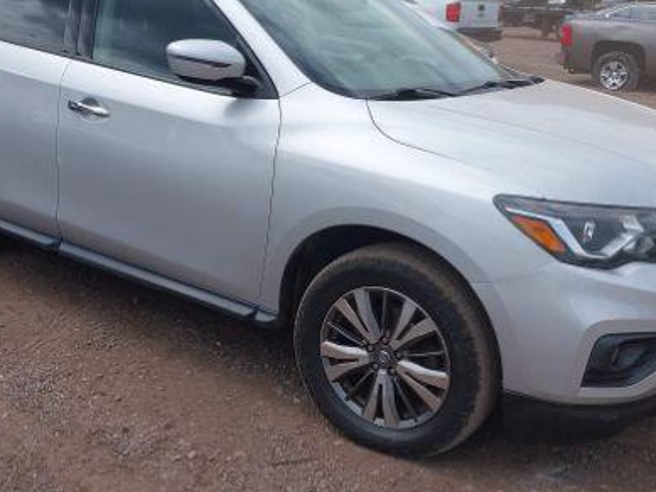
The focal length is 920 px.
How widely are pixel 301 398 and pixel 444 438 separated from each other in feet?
2.48

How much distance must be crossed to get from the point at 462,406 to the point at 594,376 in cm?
44

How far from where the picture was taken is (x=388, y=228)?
3.09 m

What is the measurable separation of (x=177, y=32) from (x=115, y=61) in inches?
13.1

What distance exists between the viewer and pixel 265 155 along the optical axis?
3.35 m

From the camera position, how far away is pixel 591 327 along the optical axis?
283 centimetres

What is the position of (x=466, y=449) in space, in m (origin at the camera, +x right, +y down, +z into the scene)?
(0.50, 0.73, 3.39)

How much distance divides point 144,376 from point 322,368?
871 millimetres

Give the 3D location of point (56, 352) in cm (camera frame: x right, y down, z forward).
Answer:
(-117, 46, 401)

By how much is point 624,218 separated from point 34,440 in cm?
216

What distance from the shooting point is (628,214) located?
2.91m

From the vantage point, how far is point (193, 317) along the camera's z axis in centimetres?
442

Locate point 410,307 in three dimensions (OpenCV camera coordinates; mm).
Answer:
(277, 205, 3117)

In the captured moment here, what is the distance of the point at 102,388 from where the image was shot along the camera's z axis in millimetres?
3725

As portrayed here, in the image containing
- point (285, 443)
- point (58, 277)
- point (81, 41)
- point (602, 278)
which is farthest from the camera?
point (58, 277)

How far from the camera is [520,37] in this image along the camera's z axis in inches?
1230

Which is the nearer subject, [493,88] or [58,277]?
[493,88]

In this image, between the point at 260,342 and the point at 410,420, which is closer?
the point at 410,420

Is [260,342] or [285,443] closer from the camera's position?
[285,443]

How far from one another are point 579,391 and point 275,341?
167 centimetres

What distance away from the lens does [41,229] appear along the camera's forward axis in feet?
13.9

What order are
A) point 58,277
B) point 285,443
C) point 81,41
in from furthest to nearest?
1. point 58,277
2. point 81,41
3. point 285,443

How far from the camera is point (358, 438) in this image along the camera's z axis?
3.35m
